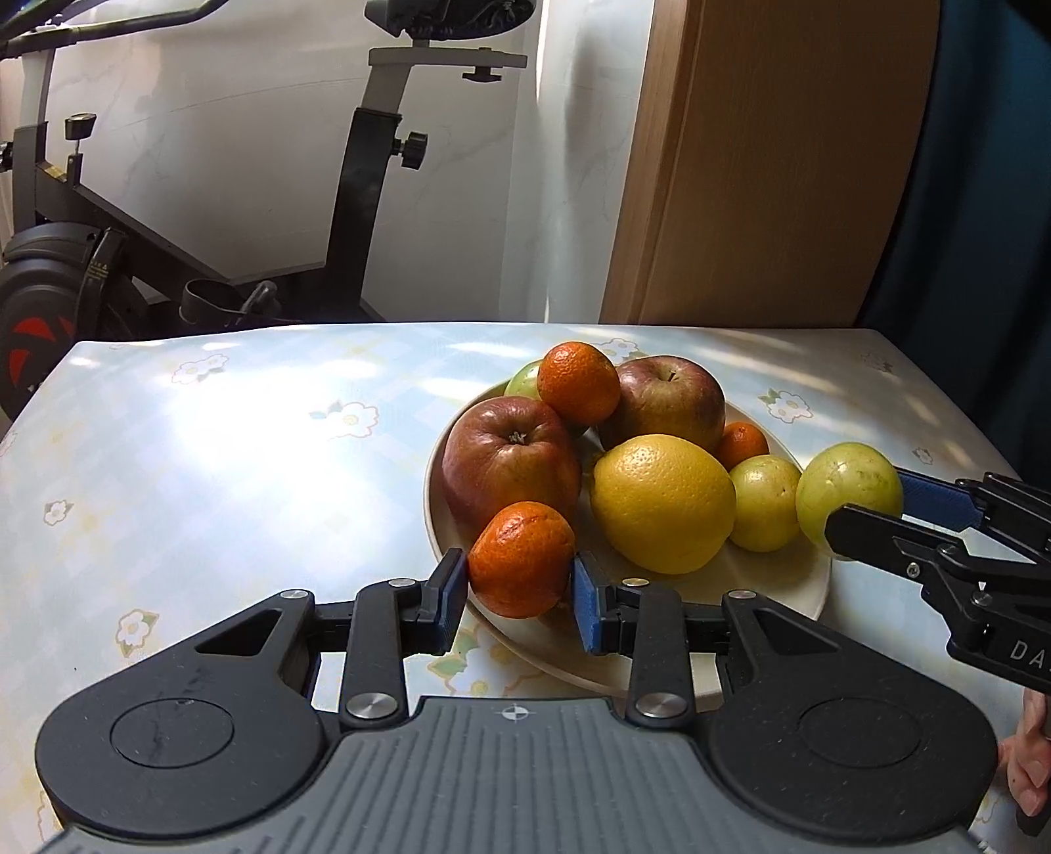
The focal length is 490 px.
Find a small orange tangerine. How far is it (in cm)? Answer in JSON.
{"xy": [519, 559], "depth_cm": 14.2}
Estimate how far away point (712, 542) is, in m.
0.183
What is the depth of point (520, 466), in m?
0.180
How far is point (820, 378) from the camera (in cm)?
36.4
